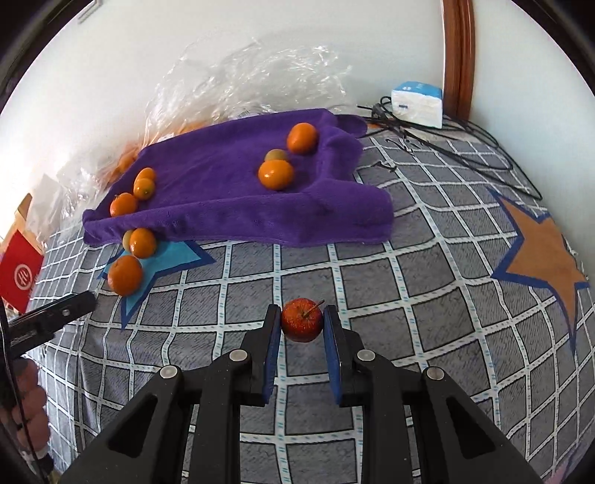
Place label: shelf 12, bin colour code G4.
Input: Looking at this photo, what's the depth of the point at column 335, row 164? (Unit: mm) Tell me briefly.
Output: Approximately 191 mm.
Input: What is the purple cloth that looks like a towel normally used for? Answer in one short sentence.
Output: A towel is normally used for drying things.
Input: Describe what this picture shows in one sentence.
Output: A black gripper reaches towards a small red fruit on a grey checked cloth, with orange fruits, a purple cloth, clear plastic and black cables behind it.
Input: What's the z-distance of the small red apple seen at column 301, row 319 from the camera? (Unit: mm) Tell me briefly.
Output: I'd say 108 mm.
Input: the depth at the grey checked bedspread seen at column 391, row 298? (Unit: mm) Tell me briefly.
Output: It's roughly 141 mm from the lens.
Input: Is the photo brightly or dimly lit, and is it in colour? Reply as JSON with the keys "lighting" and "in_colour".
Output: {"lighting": "bright", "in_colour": true}
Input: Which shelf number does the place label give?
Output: Shelf 12
